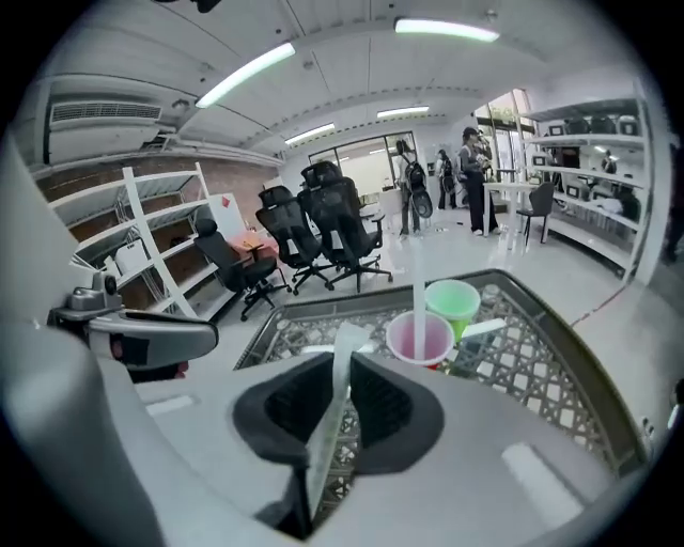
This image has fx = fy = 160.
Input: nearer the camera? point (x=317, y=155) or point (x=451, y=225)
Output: point (x=451, y=225)
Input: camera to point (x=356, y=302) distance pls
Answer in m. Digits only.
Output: 0.37
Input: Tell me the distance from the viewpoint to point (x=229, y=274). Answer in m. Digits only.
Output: 1.41
